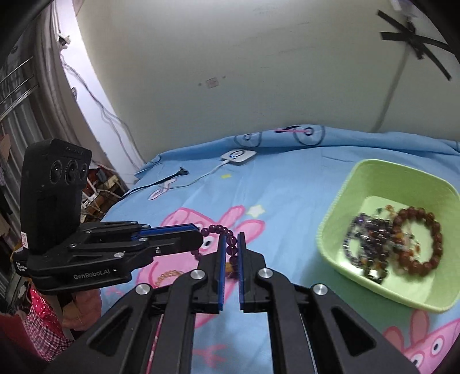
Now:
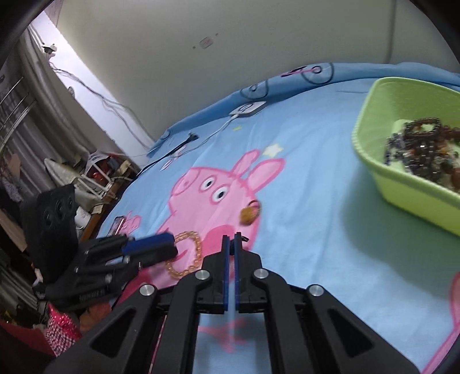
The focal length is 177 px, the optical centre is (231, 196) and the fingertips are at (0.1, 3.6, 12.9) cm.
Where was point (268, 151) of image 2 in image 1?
[252, 211]
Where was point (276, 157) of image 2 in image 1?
[258, 218]
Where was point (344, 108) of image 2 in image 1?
[325, 179]
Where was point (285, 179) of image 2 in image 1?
[262, 242]
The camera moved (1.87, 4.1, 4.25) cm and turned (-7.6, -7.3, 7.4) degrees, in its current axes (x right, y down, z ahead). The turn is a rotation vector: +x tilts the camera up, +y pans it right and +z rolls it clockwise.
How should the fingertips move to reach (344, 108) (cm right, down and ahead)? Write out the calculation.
Match in image 1: (325, 179)
Lens distortion: too large to triangulate
Depth ≈ 19.8 cm
Right of the camera ≈ 16.7 cm
Down from the camera ≈ -13.1 cm
From the fingertips = (right, down, depth) - fingertips = (16.7, -13.1, 19.8) - (0.1, 3.6, 12.9) = (16.6, -16.7, 6.9) cm
Between the fingers? no
